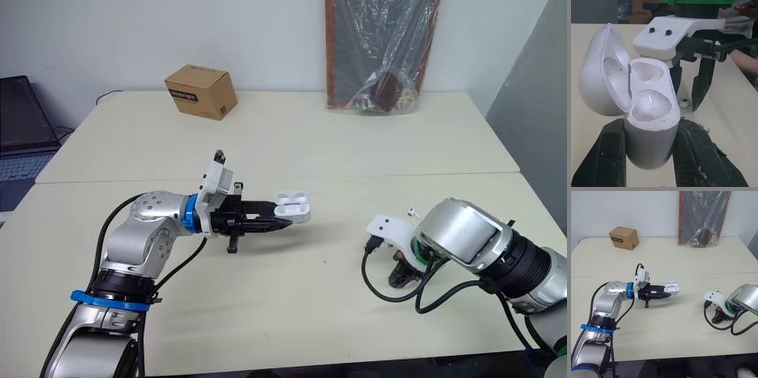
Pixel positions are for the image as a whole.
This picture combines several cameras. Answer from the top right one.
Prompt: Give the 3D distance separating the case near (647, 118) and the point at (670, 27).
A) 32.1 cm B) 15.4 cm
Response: B

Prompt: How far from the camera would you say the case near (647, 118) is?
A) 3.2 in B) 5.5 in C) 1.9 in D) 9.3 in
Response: A

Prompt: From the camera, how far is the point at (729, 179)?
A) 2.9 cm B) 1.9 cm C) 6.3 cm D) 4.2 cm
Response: C

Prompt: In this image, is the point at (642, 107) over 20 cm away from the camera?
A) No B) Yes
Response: A

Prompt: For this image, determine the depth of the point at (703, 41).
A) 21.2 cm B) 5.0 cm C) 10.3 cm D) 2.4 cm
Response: A

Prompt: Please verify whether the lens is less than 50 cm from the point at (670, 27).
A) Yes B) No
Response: A

